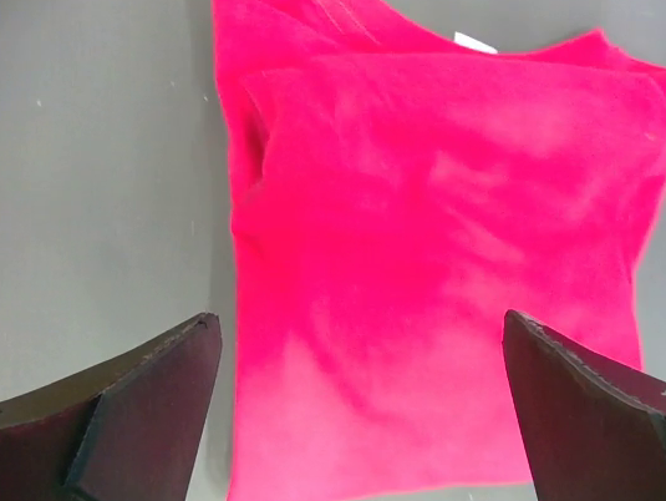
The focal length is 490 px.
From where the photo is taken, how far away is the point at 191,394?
12.5 centimetres

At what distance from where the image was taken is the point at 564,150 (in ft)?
0.736

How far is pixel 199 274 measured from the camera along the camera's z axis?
0.221 meters

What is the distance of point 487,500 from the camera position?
27.4 centimetres

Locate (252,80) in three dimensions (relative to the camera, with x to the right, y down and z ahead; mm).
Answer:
(-30, -64, 186)

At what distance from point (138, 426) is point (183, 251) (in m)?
0.129

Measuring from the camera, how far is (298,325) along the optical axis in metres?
0.206

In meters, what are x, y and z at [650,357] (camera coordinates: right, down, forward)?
(0.204, 0.068, 0.298)

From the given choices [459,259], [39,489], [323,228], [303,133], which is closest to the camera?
[39,489]

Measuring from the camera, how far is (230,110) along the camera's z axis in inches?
7.87

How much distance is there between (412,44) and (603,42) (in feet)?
0.385

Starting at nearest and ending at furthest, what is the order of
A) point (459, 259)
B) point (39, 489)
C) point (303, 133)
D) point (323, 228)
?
point (39, 489), point (303, 133), point (323, 228), point (459, 259)

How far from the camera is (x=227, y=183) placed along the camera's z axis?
22.1cm

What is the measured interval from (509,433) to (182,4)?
0.249 m

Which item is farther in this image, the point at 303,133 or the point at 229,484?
the point at 229,484

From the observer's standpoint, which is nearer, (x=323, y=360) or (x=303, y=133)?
(x=303, y=133)

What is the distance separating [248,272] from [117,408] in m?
0.116

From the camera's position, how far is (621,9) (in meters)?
0.271

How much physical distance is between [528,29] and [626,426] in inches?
9.41

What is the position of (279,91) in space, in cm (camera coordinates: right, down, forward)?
(-2.0, -5.9, 18.2)

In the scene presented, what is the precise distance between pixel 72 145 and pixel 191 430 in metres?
0.138

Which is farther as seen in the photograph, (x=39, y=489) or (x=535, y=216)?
(x=535, y=216)

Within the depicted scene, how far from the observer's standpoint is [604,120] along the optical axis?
0.227 meters
